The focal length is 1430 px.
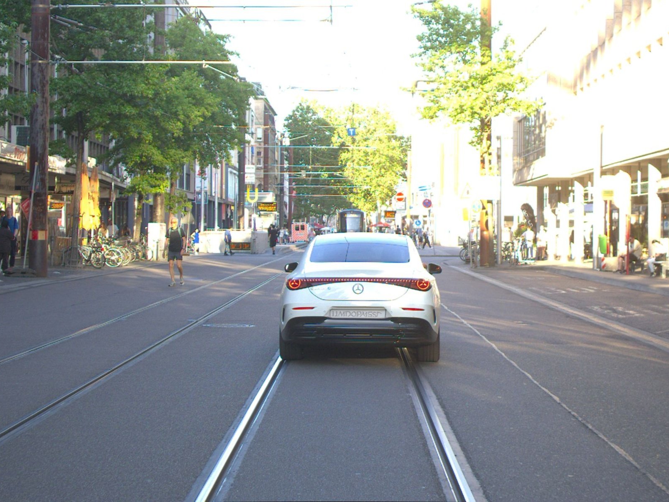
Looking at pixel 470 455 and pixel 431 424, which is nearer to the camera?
pixel 470 455

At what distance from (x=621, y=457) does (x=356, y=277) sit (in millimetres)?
5724

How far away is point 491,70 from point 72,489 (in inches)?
2048

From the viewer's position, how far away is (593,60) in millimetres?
60584

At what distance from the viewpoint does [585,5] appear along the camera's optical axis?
62516 millimetres

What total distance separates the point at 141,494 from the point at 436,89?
2221 inches

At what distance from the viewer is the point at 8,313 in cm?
2439

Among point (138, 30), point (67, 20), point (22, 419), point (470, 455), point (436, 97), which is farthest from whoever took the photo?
point (436, 97)

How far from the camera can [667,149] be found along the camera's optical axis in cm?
4529

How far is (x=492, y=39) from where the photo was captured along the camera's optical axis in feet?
194

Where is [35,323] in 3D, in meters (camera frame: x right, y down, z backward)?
(-4.64, 1.12, -22.23)

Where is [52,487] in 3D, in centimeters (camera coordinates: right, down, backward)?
(-164, 137, -836)

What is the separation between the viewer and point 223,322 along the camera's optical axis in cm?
2297

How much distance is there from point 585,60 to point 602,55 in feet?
16.3

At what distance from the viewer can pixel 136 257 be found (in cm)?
5150

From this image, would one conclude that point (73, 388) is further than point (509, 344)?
No

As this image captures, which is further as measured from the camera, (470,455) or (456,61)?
(456,61)

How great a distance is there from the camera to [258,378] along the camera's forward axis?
575 inches

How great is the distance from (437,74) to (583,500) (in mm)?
52989

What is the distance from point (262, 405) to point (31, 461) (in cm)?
331

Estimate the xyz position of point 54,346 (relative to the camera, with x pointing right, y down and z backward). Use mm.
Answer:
(-3571, 1203, -18260)

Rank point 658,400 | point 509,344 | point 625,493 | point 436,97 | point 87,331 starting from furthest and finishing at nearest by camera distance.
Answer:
point 436,97
point 87,331
point 509,344
point 658,400
point 625,493

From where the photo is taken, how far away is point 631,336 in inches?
869
